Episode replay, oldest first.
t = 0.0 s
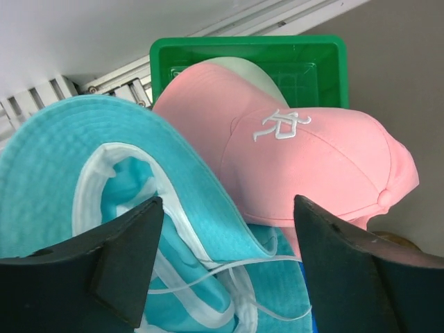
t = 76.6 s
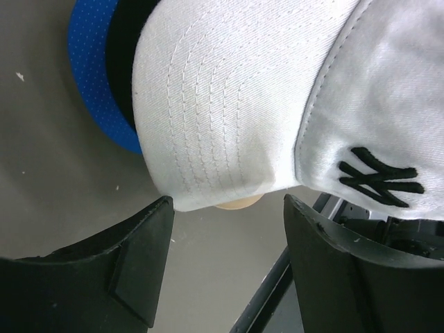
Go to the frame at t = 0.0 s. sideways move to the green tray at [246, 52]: Right 2.4 centimetres.
